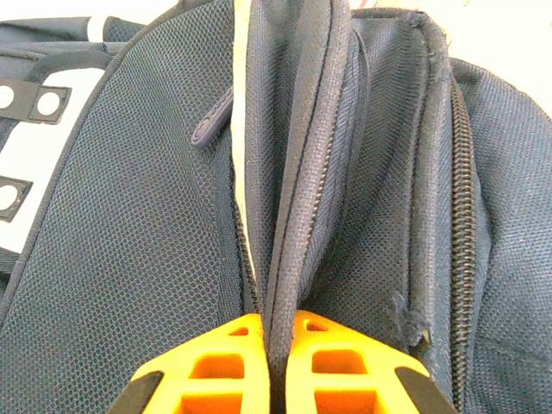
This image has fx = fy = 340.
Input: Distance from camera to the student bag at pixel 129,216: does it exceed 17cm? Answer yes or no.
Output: No
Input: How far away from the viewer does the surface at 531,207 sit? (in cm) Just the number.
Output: 9.6
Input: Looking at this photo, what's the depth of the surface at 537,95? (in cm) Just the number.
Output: 39.3
